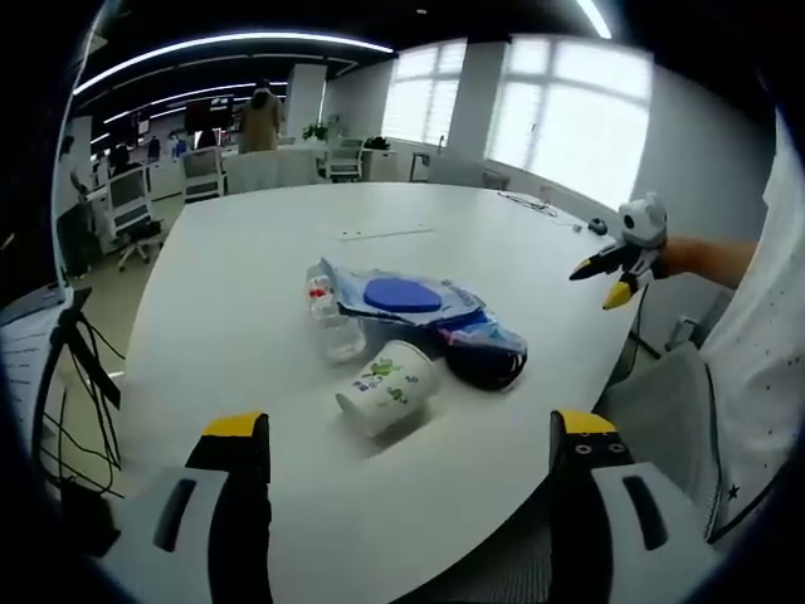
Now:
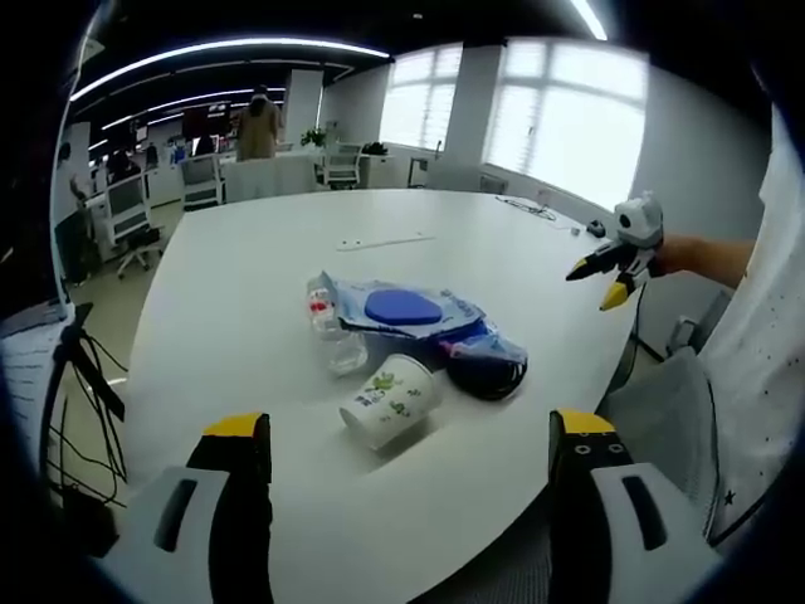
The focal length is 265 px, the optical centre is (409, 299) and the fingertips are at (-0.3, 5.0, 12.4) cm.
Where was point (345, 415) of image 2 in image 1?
[341, 401]
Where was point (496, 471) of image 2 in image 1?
[494, 461]
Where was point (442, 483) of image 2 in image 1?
[439, 473]
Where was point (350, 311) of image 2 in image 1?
[349, 297]
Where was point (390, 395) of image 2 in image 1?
[388, 381]
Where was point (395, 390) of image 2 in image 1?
[393, 376]
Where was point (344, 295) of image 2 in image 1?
[343, 281]
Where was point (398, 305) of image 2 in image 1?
[397, 293]
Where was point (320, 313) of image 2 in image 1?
[318, 300]
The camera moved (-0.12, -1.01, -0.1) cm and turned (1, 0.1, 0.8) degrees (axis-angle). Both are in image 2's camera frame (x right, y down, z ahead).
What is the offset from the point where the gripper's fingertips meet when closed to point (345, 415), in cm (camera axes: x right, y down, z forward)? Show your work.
Same point in image 1: (341, 401)
Lens distortion: small
Corrected for the turn = (341, 401) rotated by (-1, -0.1, -0.8) degrees = (342, 407)
Parallax in y = 407 − 415 = -8 px, too small to triangulate
Estimated depth ≈ 22.8 cm
Right of the camera ≈ -6.1 cm
Down from the camera ≈ 11.0 cm
From the fingertips = (right, down, depth) − fingertips = (-6.1, 11.0, 22.8) − (-0.3, 5.0, 12.4) = (-5.8, 6.0, 10.4) cm
Would the fingertips close on that exact spot? no
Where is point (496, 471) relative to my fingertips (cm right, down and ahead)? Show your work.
Same point in image 1: (494, 461)
Lens distortion: too large to triangulate
Estimated depth ≈ 22.1 cm
Right of the camera ≈ 8.9 cm
Down from the camera ≈ 17.7 cm
From the fingertips = (right, down, depth) − fingertips = (8.9, 17.7, 22.1) − (-0.3, 5.0, 12.4) = (9.2, 12.7, 9.7) cm
Would the fingertips close on that exact spot? no
